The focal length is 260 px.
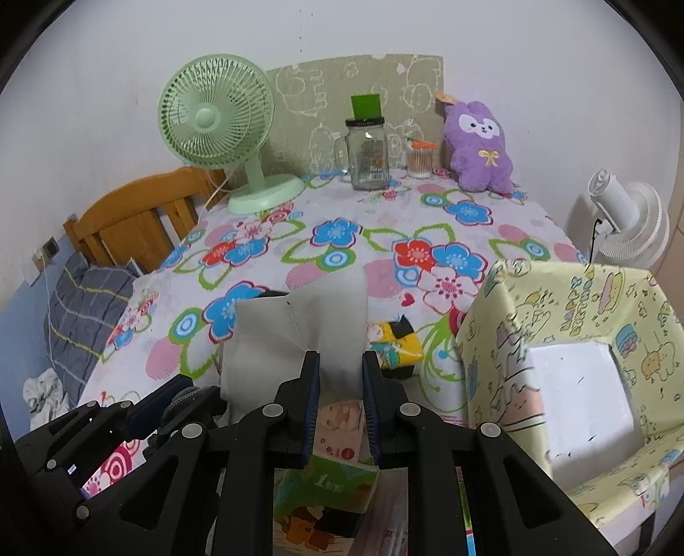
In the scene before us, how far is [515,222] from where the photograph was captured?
1.137 feet

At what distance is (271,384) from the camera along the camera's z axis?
0.123 m

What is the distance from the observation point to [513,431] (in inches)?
3.37

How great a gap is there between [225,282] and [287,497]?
27.7cm

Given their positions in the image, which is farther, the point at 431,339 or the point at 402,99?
the point at 402,99

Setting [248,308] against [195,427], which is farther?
[248,308]

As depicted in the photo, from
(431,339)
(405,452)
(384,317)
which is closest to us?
(405,452)

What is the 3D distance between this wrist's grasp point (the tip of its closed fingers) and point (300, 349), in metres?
0.023

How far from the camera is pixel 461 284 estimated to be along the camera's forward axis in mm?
266

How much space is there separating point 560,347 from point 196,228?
0.616 metres

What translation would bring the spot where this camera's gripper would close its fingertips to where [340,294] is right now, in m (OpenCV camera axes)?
(-0.001, -0.035, 0.005)

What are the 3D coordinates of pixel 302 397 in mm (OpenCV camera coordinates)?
(-13, 36, 85)

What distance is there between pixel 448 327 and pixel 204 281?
31.6 centimetres

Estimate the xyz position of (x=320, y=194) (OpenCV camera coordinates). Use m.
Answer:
(-0.037, -0.191, 0.488)

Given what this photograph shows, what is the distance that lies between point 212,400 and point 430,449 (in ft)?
0.368

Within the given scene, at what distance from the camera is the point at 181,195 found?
2.003 feet

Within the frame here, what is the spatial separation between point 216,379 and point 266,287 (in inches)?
4.99

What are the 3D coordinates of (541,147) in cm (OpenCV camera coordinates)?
(51.5, -37.1, 44.4)

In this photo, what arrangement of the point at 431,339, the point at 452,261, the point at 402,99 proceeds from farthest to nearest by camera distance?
the point at 402,99 → the point at 452,261 → the point at 431,339

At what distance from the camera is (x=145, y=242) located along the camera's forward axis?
736 mm

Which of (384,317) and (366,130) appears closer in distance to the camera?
(384,317)

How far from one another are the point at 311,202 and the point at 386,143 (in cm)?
17.7

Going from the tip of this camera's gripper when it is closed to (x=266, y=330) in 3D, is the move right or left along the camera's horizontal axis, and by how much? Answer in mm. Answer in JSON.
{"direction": "left", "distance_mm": 42}

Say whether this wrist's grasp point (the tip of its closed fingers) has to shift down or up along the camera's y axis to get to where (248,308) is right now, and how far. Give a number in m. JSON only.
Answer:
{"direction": "up", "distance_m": 0.027}

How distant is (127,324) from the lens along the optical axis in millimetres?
294

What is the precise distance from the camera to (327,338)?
0.406ft

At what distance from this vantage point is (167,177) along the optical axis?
0.567 metres
